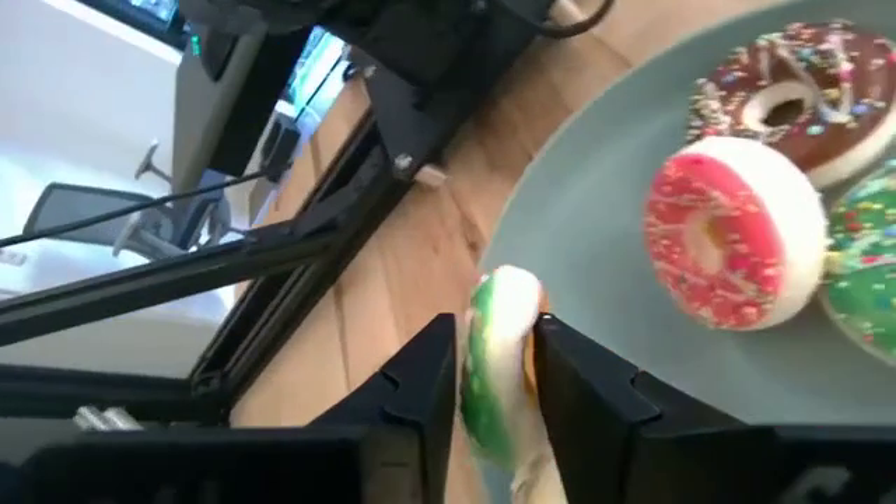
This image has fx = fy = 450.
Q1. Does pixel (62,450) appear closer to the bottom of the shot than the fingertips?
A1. yes

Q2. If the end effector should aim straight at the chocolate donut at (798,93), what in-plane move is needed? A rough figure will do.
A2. 0.08 metres right, 0.05 metres up

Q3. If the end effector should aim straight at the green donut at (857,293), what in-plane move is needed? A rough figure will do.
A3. 0.08 metres right, 0.01 metres up

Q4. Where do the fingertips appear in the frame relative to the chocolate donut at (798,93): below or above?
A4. below

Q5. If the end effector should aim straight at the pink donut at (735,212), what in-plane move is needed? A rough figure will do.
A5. 0.05 metres right, 0.03 metres up

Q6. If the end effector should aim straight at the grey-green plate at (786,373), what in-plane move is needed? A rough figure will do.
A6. 0.08 metres right, 0.01 metres down

